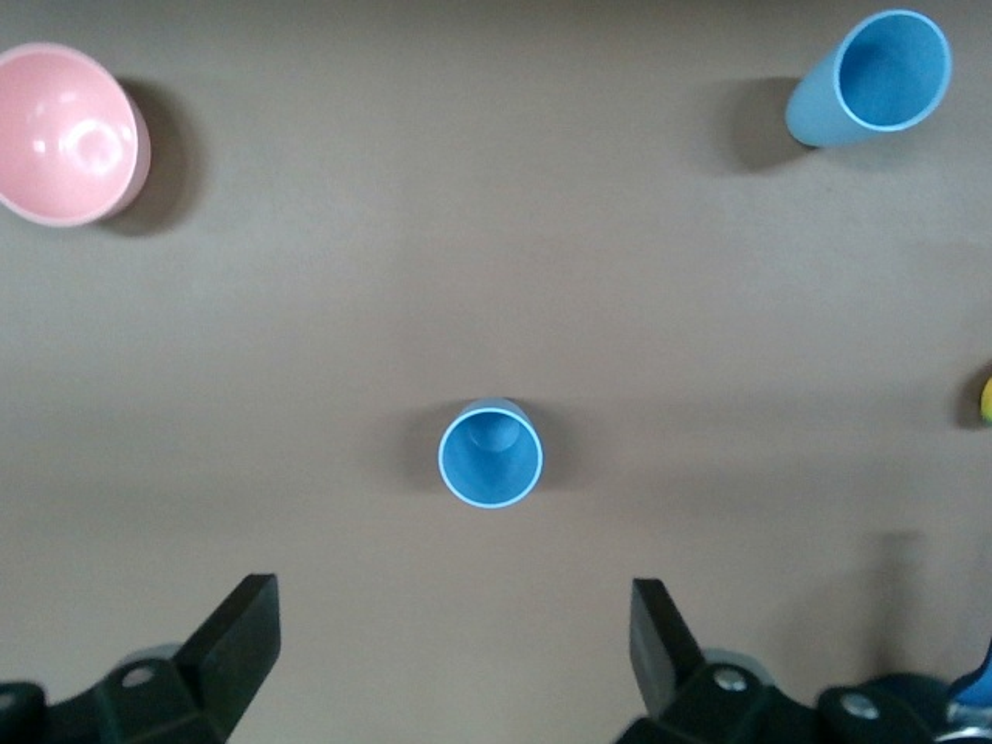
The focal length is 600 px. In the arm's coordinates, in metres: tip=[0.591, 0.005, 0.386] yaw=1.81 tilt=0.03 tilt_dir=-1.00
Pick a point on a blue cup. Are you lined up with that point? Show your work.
Blue cup: pixel (490, 456)
Spot straight below the gripper: (495, 386)
Offset right in the image: about -0.005 m
Offset up in the image: about -0.062 m
Image right, in the arm's axes = (cos(yaw), sin(yaw)) = (cos(1.81), sin(1.81)) = (-0.237, 0.972)
Image up, in the arm's axes = (-sin(yaw), cos(yaw)) = (-0.972, -0.237)
Move = offset right * image right + offset up * image up = -0.005 * (-0.237, 0.972) + (-0.062) * (-0.972, -0.237) = (0.061, 0.010) m
Goal = tip + move = (0.591, 0.005) + (0.061, 0.010) = (0.652, 0.015) m
Length of the move = sqrt(0.061^2 + 0.010^2) = 0.062 m
Lined up (within 0.02 m)? 0.062 >= 0.02, so no
